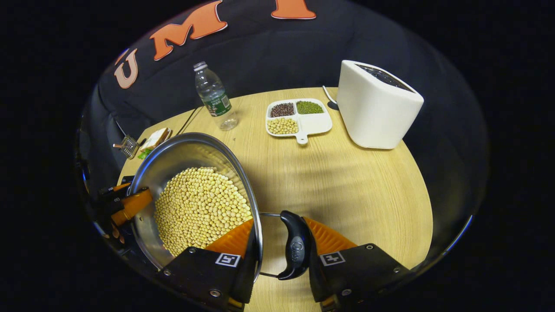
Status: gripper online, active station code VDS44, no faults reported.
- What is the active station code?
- VDS44
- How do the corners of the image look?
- Very dark, almost black
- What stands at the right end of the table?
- A white boxy appliance
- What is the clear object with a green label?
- A plastic bottle
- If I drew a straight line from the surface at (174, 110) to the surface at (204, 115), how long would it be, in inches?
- Around 11.4 in
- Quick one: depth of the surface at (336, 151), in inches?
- Around 10.7 in
